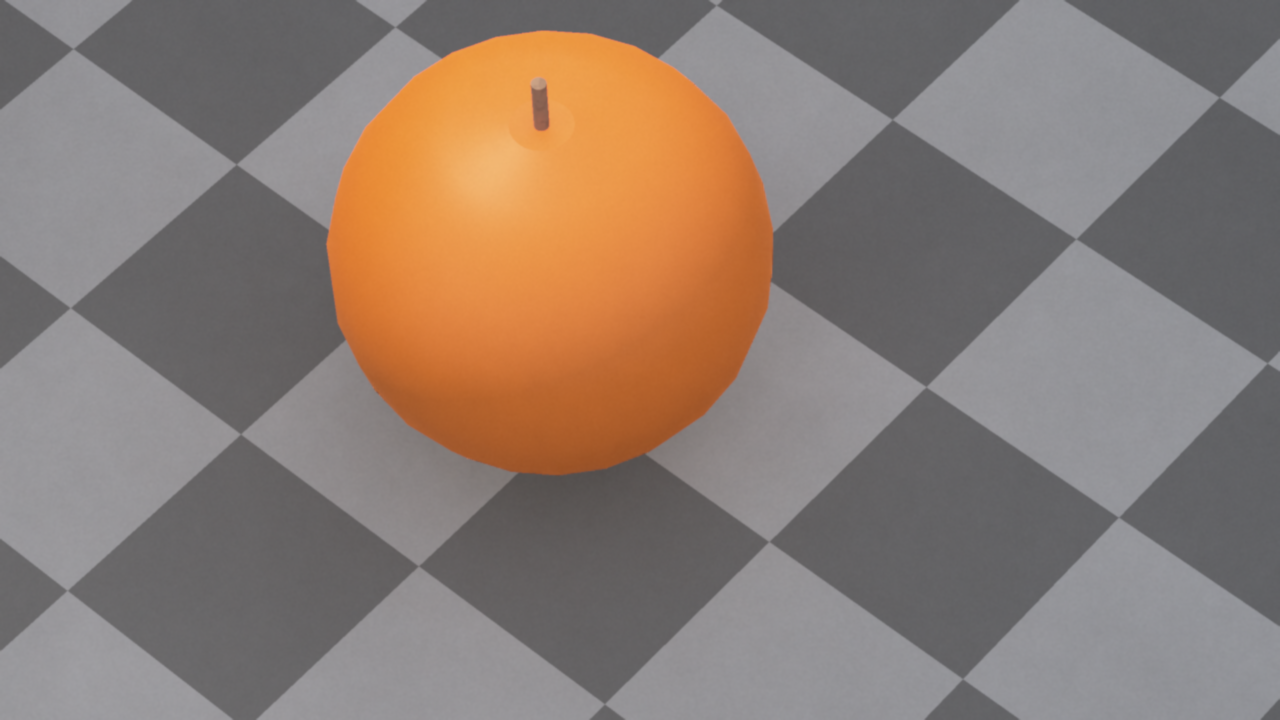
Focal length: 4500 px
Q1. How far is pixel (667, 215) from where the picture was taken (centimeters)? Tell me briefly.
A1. Around 69.3 cm.

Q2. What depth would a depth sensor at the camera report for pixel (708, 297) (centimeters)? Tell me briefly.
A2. Looks like 69.8 cm.

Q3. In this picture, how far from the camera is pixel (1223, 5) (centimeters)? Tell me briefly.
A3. Looks like 79.1 cm.

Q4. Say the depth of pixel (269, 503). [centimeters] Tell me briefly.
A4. About 73.5 cm from the camera.

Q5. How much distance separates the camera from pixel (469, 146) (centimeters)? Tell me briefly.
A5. Close to 69.5 cm.

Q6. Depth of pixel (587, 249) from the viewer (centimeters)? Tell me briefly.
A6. 68.8 cm, roughly.

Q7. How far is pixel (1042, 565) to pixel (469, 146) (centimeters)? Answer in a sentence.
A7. It's about 11.6 cm.

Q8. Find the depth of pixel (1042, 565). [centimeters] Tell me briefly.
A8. About 72.4 cm.

